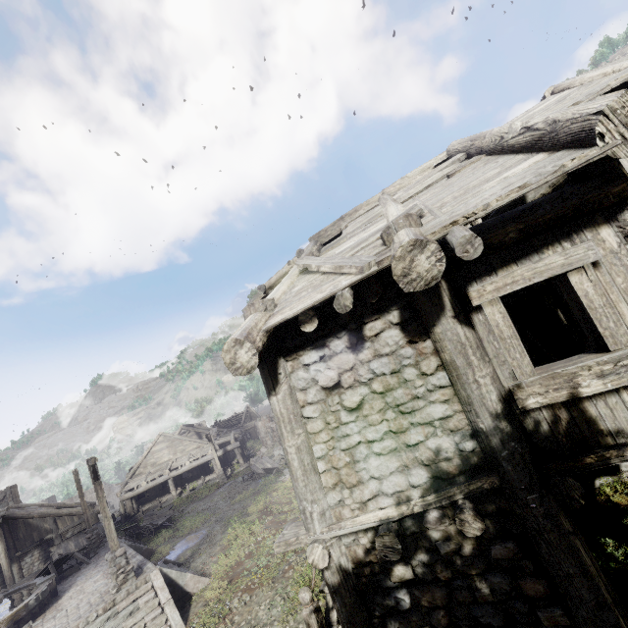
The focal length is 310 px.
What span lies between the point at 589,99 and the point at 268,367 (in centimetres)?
684

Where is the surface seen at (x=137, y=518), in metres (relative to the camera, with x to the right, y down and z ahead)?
(-16.13, 18.73, 28.75)

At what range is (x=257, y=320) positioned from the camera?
467 centimetres

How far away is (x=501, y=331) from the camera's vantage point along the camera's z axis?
379 centimetres

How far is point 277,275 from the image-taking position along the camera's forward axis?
418 inches

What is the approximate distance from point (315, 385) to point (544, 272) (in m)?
3.19

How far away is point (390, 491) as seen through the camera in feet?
13.4

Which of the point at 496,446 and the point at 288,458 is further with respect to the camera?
the point at 288,458

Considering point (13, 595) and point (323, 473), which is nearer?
point (323, 473)

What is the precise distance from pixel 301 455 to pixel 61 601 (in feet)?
53.2

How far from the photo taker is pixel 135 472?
1312 inches

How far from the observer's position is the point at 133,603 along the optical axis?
10766 mm

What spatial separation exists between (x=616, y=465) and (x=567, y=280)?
6244mm

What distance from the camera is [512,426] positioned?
3.54 m

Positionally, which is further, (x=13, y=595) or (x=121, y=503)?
(x=121, y=503)

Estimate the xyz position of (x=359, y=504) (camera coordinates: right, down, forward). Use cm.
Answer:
(61, 255, 420)

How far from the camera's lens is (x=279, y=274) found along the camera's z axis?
10.6 m

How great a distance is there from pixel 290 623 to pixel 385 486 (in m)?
7.65

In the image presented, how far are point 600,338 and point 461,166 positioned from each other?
409 cm

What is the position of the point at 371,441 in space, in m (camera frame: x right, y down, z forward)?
(0.77, 1.71, 4.23)

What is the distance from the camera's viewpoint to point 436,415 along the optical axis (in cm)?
393

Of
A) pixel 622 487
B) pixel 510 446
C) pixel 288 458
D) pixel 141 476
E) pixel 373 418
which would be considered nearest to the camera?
pixel 510 446

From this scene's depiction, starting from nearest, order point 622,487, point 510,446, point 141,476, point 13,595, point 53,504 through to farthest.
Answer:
point 510,446
point 622,487
point 13,595
point 53,504
point 141,476
